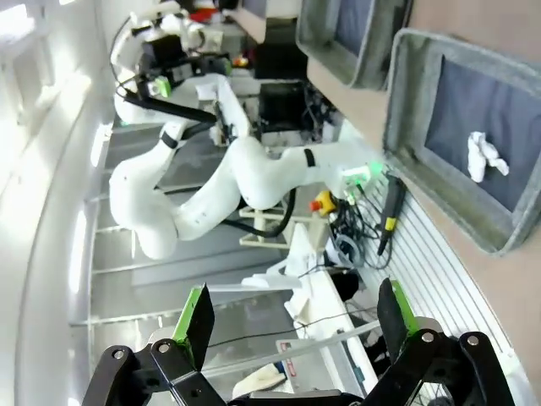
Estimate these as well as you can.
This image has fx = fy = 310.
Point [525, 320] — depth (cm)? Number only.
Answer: 30.8
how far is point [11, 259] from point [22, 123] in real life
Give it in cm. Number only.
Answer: 119.8
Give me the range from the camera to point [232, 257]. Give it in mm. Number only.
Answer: 3233
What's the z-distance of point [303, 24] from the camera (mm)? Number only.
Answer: 660
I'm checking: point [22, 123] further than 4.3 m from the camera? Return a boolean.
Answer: false
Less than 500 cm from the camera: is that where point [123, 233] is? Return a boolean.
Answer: true
